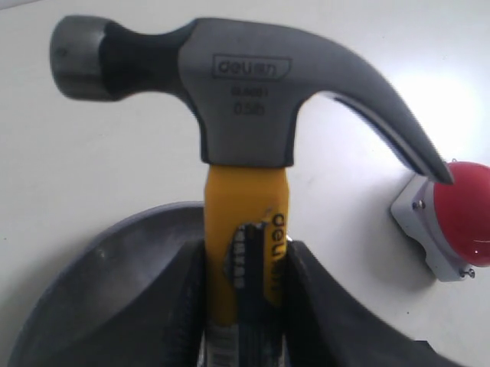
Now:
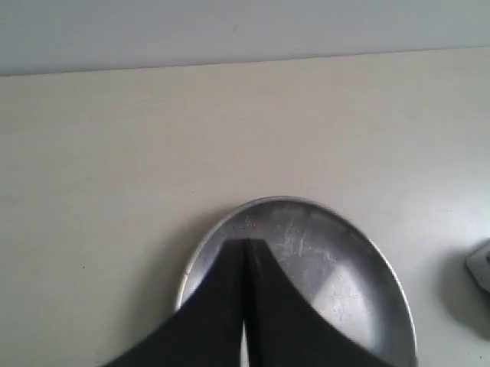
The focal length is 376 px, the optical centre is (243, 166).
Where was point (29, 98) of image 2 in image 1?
out of view
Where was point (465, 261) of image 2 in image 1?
[389, 208]
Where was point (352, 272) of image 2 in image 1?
hidden
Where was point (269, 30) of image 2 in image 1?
out of view
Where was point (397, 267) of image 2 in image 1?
[313, 241]
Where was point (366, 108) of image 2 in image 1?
hidden
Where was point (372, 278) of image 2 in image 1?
hidden
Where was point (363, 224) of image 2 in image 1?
hidden
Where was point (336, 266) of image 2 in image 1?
hidden
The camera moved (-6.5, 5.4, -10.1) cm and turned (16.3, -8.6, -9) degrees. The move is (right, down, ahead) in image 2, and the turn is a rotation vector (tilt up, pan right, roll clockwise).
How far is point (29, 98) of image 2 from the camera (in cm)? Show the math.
Same point in image 1: out of view, so can't triangulate
Depth ≈ 28.7 cm
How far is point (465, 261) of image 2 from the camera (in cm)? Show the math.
Same point in image 1: (389, 208)
Lens distortion: small
With the camera's turn undone = (389, 208) rotated by (-16.3, 8.6, 9) degrees = (456, 363)
Disparity in y = 363 - 261 = 102 px
Pixels from centre = 363 - 166 = 197 px
Depth = (focal length · move down - pixels from centre · move ahead) / disparity = (376 · 5.4 - 197 · (-10.1)) / 102 = (2030.4 - (-1989.7)) / 102 = 4020.1 / 102 = 39.4 cm
